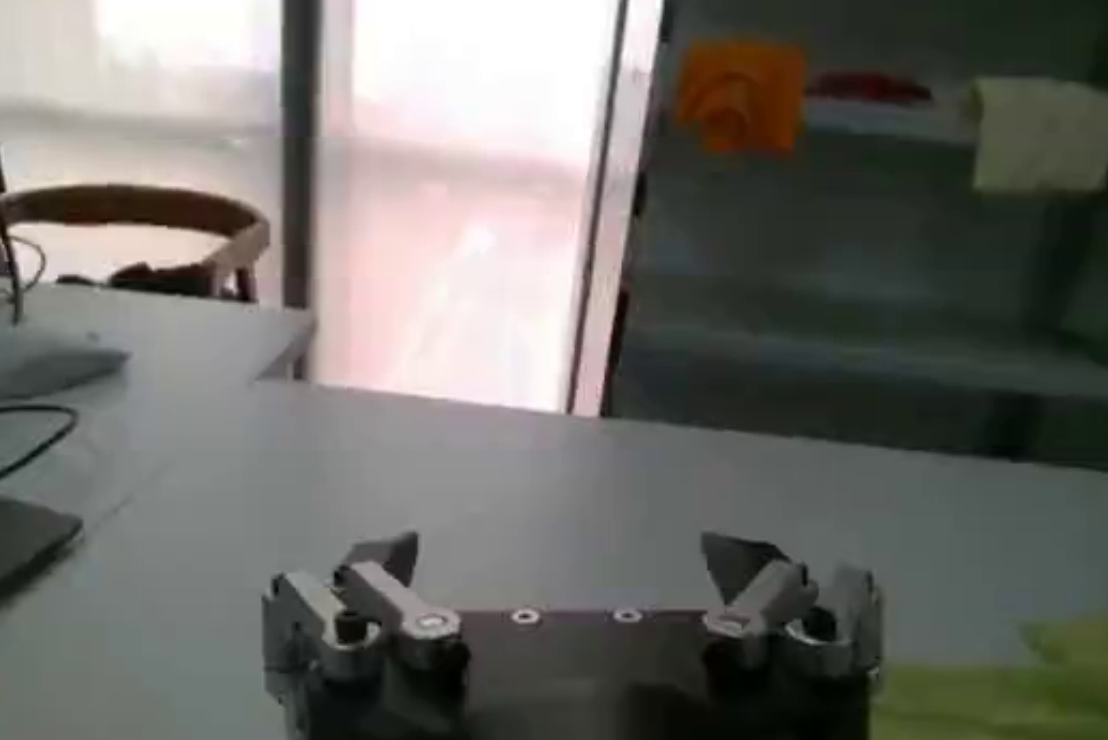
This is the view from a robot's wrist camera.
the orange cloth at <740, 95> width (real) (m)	0.177
